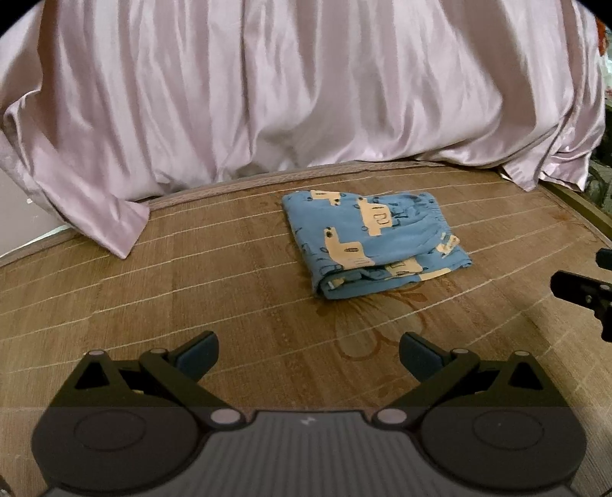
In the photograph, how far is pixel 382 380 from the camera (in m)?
0.212

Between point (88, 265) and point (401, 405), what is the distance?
1.447ft

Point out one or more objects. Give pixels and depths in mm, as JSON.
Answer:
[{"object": "pale pink satin cloth", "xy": [291, 95], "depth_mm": 412}, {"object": "woven mat", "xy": [191, 290], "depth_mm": 294}]

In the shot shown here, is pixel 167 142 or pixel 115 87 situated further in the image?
pixel 167 142

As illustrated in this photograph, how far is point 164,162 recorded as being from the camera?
0.434 meters

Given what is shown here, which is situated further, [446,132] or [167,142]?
[446,132]

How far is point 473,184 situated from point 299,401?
0.559 meters

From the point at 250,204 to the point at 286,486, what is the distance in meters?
0.430

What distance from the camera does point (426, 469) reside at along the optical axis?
0.040m

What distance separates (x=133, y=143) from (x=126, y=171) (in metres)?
0.050

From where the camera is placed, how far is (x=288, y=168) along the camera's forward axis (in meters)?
0.537

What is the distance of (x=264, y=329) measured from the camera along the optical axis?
0.835 feet

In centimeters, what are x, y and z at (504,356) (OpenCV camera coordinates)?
(19.1, 8.9, 21.9)

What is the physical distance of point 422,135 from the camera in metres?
0.518

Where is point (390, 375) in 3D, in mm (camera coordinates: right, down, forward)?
(67, 91, 215)

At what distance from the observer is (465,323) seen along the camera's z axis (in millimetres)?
255

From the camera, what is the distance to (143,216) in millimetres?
401

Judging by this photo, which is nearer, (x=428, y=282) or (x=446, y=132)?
(x=428, y=282)
